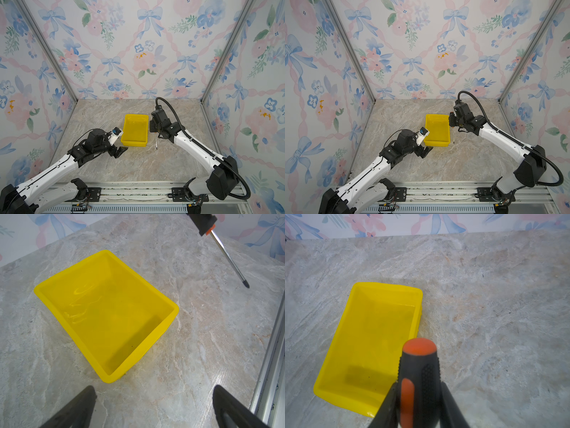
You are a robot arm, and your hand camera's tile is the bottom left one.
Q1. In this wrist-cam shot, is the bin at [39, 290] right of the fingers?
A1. nope

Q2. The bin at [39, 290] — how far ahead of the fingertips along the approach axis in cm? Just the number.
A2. 17.8

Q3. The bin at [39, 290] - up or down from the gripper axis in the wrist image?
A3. up

